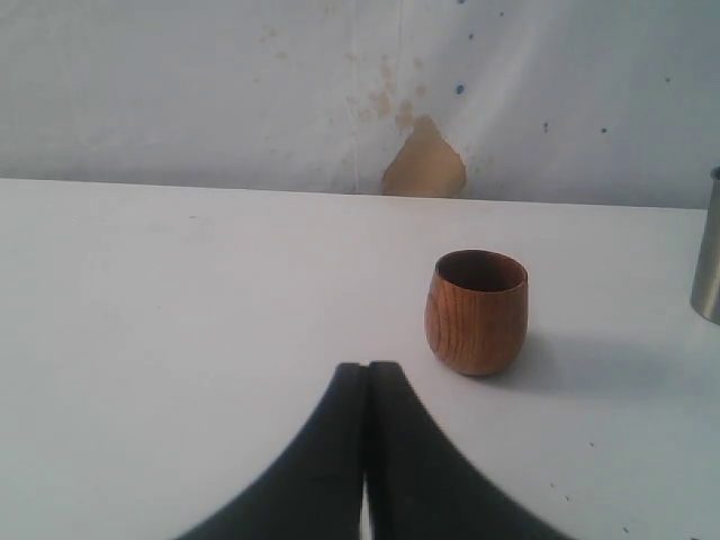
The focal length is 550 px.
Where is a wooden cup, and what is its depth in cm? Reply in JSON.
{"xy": [476, 311], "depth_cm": 38.1}
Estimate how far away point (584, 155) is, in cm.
72.0
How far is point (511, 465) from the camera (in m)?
0.34
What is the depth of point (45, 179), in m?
0.81
